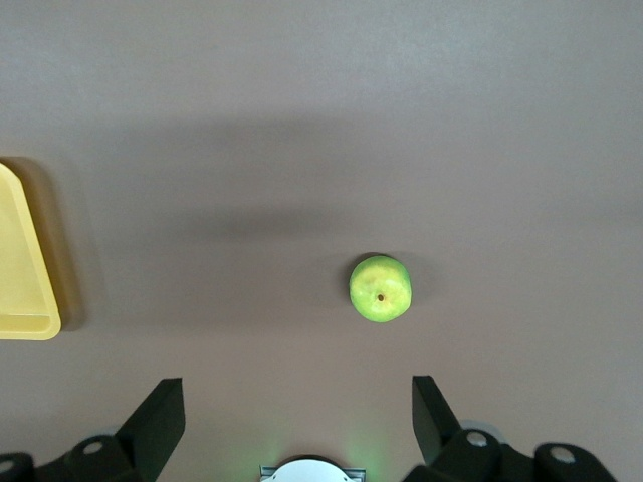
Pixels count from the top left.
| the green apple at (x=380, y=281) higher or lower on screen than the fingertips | higher |
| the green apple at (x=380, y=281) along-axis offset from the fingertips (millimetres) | 312 |
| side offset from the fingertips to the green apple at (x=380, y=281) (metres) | right 0.08 |
